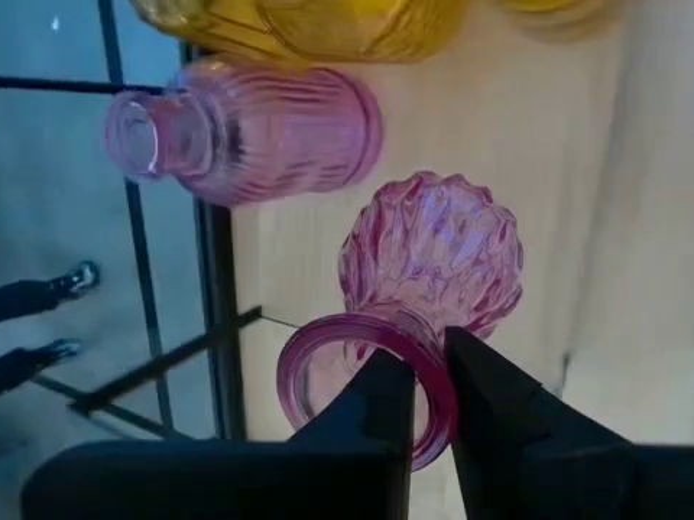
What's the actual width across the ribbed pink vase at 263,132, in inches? 2.3
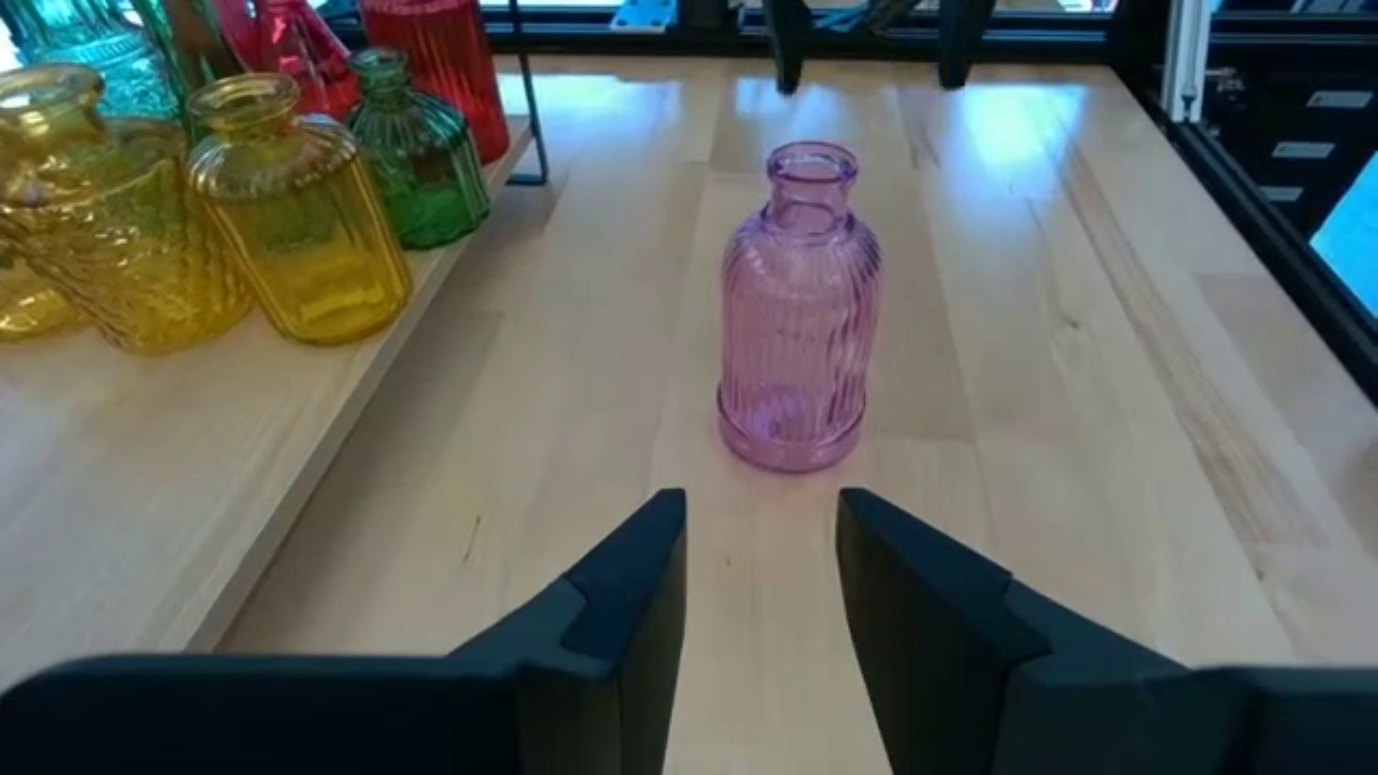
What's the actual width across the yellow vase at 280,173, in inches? 2.2
